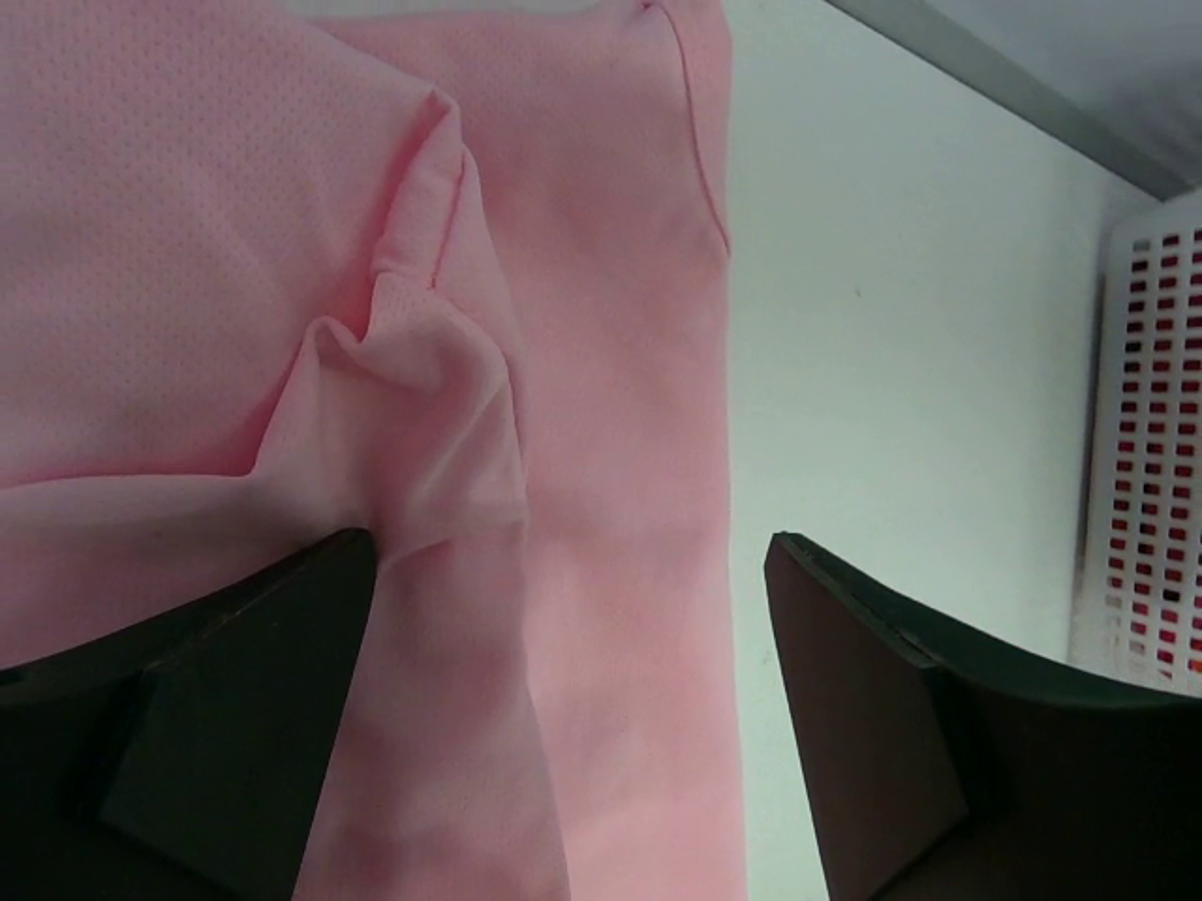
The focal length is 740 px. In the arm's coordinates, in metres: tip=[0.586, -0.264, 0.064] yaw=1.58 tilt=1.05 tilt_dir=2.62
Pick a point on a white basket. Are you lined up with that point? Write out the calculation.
White basket: at (1137, 610)
Going straight down, the gripper lands at: (521, 537)
Offset right in the image ≈ 0.368 m
Offset up in the image ≈ -0.068 m
Image right, in the arm's axes = (cos(yaw), sin(yaw)) = (cos(1.58), sin(1.58)) = (-0.009, 1.000)
Image up, in the arm's axes = (-sin(yaw), cos(yaw)) = (-1.000, -0.009)
Move = offset right × image right + offset up × image up = 0.368 × (-0.009, 1.000) + (-0.068) × (-1.000, -0.009) = (0.065, 0.369) m
New position = tip + move = (0.586, -0.264) + (0.065, 0.369) = (0.651, 0.105) m
Distance to move = √(0.065² + 0.369²) = 0.375 m
Lined up (within 0.02 m)? 0.375 ≥ 0.02, so no
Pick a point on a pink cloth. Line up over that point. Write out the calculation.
Pink cloth: at (382, 273)
Going straight down, the gripper lands at: (521, 537)
Offset right in the image ≈ -0.033 m
Offset up in the image ≈ 0.052 m
Image right, in the arm's axes = (cos(yaw), sin(yaw)) = (cos(1.58), sin(1.58)) = (-0.009, 1.000)
Image up, in the arm's axes = (-sin(yaw), cos(yaw)) = (-1.000, -0.009)
Move = offset right × image right + offset up × image up = -0.033 × (-0.009, 1.000) + 0.052 × (-1.000, -0.009) = (-0.052, -0.033) m
New position = tip + move = (0.586, -0.264) + (-0.052, -0.033) = (0.534, -0.297) m
Distance to move = √((-0.052)² + (-0.033)²) = 0.062 m
Lined up to begin with (within 0.02 m)? 0.062 ≥ 0.02, so no
